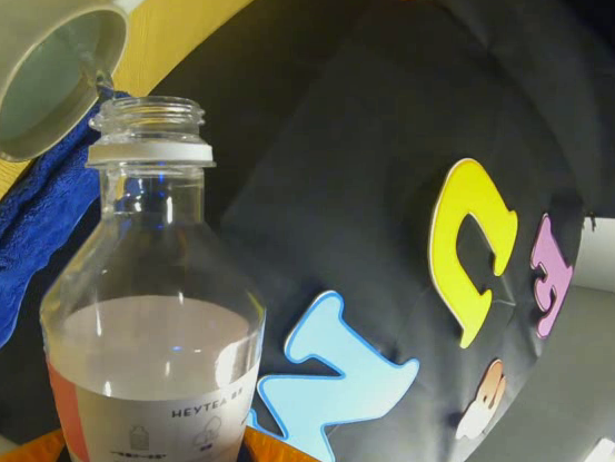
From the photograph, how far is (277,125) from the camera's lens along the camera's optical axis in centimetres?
45.5

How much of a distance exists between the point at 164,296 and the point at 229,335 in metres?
0.017

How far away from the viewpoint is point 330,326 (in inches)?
18.63

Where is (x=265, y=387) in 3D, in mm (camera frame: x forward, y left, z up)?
(437, 43, -237)

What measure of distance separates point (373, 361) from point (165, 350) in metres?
0.513

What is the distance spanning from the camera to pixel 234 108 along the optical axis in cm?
43.6

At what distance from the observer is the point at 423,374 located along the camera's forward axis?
58.4cm

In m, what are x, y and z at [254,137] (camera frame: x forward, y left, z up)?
(0.440, 0.060, 0.135)

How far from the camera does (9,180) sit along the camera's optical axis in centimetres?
19.4

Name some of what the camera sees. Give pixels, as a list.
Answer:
- blue cloth (5, 255)

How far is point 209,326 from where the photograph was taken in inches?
2.66

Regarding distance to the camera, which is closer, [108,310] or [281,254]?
[108,310]

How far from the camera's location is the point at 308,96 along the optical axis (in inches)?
18.97

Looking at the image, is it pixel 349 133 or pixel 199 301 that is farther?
pixel 349 133

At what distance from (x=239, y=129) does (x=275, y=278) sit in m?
0.217

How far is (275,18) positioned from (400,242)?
43.5 cm

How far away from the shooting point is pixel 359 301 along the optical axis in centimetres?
49.3

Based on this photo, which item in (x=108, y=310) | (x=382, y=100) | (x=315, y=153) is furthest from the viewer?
(x=382, y=100)
